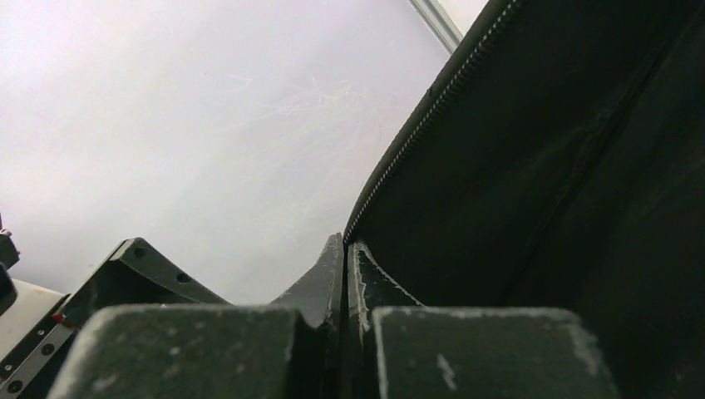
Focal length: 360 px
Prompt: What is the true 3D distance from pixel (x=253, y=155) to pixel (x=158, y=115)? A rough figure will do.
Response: 18 cm

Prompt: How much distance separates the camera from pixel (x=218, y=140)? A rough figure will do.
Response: 70 cm

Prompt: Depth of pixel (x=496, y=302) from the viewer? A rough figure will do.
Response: 23 cm

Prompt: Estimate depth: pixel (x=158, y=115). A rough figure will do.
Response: 67 cm

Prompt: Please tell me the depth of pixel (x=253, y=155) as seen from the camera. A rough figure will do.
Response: 72 cm

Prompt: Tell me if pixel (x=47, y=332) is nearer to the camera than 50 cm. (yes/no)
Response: yes

